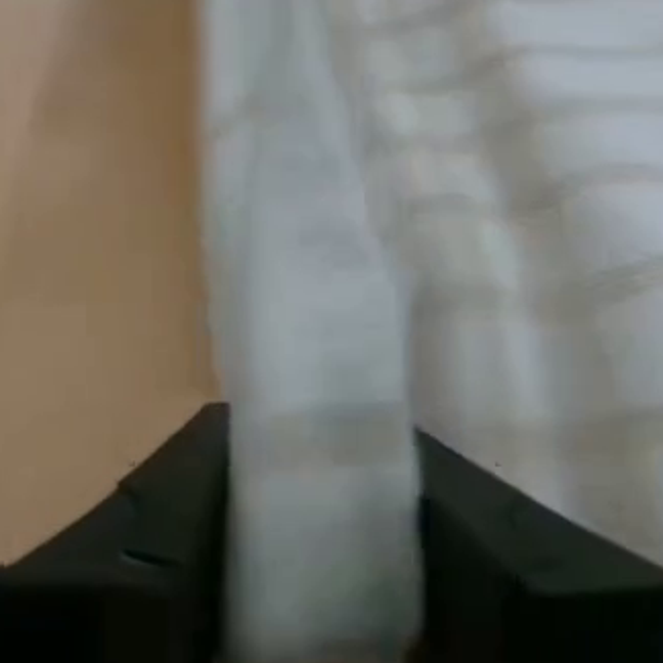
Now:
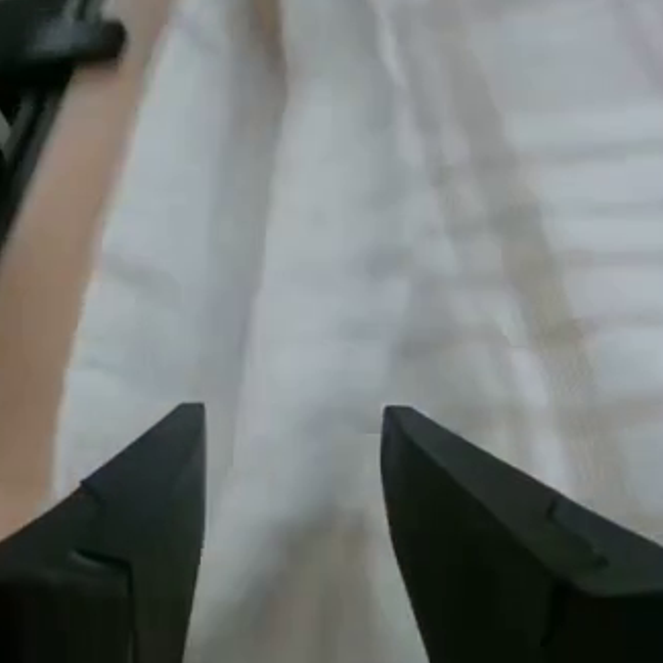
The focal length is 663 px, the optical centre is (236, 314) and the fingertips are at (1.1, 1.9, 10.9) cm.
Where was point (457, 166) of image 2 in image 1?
[420, 14]
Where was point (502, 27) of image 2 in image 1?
out of view
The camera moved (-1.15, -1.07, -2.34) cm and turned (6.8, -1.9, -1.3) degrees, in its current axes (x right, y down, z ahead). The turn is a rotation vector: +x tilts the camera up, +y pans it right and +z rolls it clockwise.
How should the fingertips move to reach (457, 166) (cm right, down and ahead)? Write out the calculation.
In image 1: (420, 14)
Lens distortion: small
Corrected for the turn = (420, 14) rotated by (-6.8, 1.9, 1.3) degrees = (441, 106)
Disparity in y = 106 - 166 = -60 px
Pixels from centre = 106 - 314 = -208 px
Depth = (focal length * move down - pixels from centre * move ahead) / disparity = (663 * (-1.07) - (-208) * (-2.34)) / (-60) = (-709.41 - 486.72) / (-60) = -1196.13 / (-60) = 19.9 cm
Right of the camera = (x - centre x) * depth / focal length = (457 - 236) * 19.9 / 663 = 6.6 cm
Down from the camera = (y - centre y) * depth / focal length = (166 - 314) * 19.9 / 663 = -4.4 cm
Offset = (right, down, depth) - fingertips = (6.6, -4.4, 19.9) - (1.1, 1.9, 10.9) = (5.5, -6.3, 9.0) cm
If I closed now, would that point be between the fingertips? no
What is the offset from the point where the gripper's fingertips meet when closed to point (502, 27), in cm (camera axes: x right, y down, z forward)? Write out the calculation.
In image 1: out of view, so can't triangulate
Depth by eye: about 22.6 cm
Right of the camera = (x - centre x) * depth / focal length = (502 - 236) * 22.6 / 663 = 9.1 cm
Down from the camera = (y - centre y) * depth / focal length = (27 - 314) * 22.6 / 663 = -9.8 cm
Offset = (right, down, depth) - fingertips = (9.1, -9.8, 22.6) - (1.1, 1.9, 10.9) = (8.0, -11.7, 11.7) cm
If I closed now, would that point be between the fingertips? no
